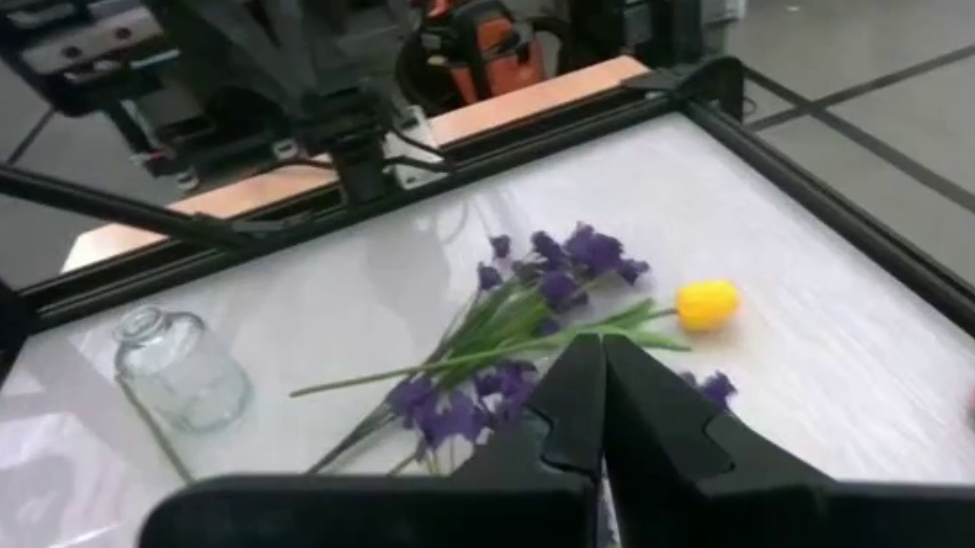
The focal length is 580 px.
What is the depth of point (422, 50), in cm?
207.4
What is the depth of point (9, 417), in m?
0.478
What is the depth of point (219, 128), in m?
2.552
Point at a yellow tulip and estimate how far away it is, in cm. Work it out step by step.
Position in the image: (709, 298)
Edges: (676, 305), (737, 305)
Span in the image = 737 - 676 = 61 px
True span: about 4.3 cm
Distance = focal length * true span / span in the image = 580 * 4.3 / 61 = 40.9 cm
